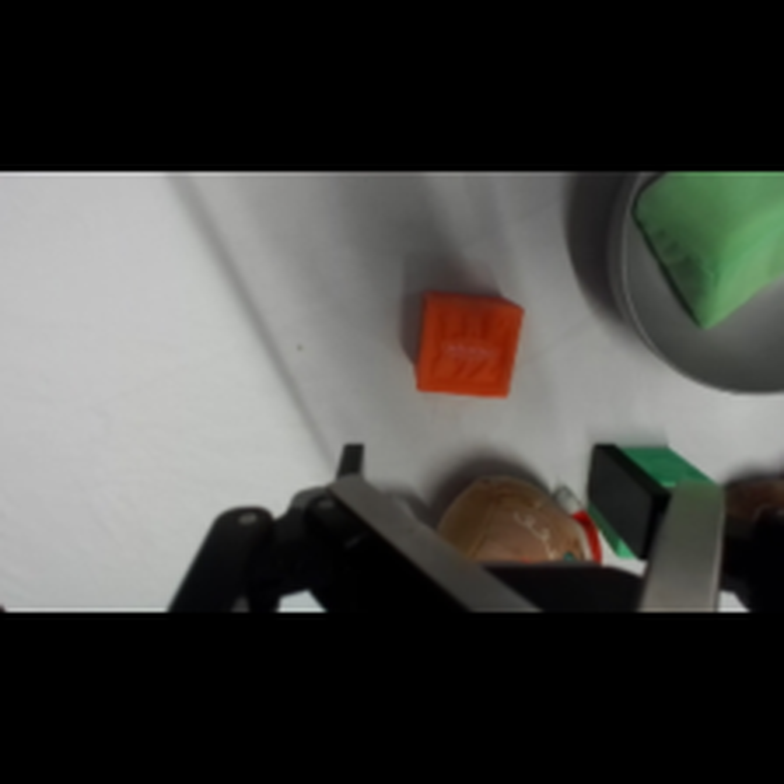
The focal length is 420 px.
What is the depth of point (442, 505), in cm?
33.9
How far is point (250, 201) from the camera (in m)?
0.274
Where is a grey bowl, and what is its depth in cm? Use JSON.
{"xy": [617, 264], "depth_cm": 23.1}
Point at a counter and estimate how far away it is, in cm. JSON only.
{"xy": [159, 386], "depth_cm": 31.5}
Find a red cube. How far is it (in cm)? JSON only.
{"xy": [470, 344], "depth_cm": 24.7}
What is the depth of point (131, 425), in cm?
32.5
